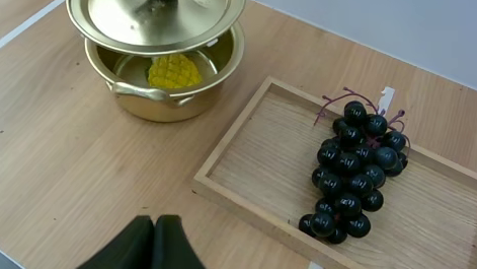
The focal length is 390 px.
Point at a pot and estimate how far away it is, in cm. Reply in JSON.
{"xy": [168, 97], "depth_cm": 35.4}
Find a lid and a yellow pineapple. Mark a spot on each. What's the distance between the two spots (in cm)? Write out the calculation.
Lid: at (156, 3), depth ≈ 36.9 cm
Yellow pineapple: at (172, 70), depth ≈ 40.2 cm
Offset across the image ≈ 6.0 cm
Depth offset = 40.2 - 36.9 = 3.3 cm
Total distance = √(offset across the image² + depth offset²) = √(6.0² + 3.3²) = 6.8 cm
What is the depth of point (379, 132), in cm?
37.2
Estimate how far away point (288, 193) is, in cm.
37.7
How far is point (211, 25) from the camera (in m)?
0.360
